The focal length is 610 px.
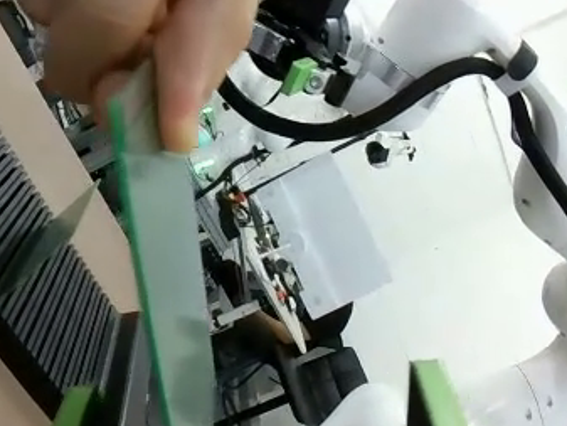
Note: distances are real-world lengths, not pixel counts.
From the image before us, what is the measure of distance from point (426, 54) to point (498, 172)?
392.9 centimetres

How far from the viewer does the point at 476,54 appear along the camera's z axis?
0.580 metres

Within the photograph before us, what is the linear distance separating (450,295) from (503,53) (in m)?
3.799

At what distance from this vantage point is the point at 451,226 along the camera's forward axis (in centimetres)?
439.8

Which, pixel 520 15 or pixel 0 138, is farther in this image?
pixel 520 15

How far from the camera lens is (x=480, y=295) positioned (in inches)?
160.35

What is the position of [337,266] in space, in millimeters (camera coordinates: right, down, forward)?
(237, 233, 2648)

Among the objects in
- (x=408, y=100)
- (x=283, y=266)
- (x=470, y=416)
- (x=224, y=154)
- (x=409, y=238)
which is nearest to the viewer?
(x=408, y=100)

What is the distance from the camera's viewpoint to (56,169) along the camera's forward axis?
2.197 ft

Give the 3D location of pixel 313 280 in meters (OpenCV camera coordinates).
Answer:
(0.135, 0.292, 2.653)

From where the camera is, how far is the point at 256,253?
2.691 m

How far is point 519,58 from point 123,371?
19.11 inches

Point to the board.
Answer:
(167, 315)

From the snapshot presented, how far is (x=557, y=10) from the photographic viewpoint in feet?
12.787

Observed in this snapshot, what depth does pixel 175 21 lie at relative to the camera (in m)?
0.147

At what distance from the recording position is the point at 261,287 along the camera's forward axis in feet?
9.015

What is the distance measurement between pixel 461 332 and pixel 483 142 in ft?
4.275

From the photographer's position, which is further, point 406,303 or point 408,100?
point 406,303
